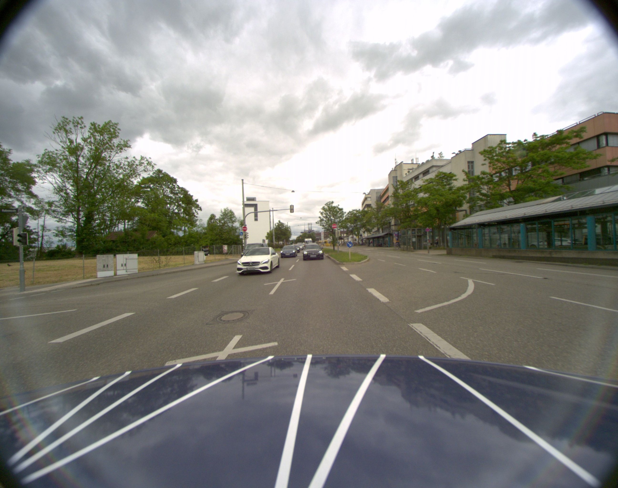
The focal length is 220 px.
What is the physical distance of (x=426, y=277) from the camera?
27.8 ft

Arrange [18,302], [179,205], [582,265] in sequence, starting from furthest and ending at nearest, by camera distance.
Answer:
[179,205], [582,265], [18,302]

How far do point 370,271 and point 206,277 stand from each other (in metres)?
8.64

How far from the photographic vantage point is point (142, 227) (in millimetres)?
35497

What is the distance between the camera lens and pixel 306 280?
27.7 feet

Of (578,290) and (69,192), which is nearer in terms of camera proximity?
(578,290)

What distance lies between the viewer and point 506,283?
721 cm

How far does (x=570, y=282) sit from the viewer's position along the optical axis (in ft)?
24.0

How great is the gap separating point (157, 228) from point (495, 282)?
1709 inches

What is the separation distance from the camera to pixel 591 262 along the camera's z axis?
11.7 metres

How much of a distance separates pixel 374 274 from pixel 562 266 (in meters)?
11.6

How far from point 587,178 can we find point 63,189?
2324 inches

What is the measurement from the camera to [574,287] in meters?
6.59

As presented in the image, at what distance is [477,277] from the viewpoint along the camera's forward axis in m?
8.32

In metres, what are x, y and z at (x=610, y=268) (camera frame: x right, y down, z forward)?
(14.76, 1.09, 10.67)

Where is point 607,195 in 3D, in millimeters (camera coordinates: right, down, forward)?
(17767, -3071, 12982)

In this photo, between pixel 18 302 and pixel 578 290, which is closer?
pixel 578 290

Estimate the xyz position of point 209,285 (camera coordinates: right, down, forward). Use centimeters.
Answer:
(-430, 168, 929)

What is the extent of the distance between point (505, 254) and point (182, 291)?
21.6 m

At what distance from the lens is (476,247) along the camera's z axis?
19.8 metres

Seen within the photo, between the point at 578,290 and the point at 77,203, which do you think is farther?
the point at 77,203

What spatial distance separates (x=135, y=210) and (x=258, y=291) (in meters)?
28.3

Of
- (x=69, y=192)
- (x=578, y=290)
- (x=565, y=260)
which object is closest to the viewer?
(x=578, y=290)
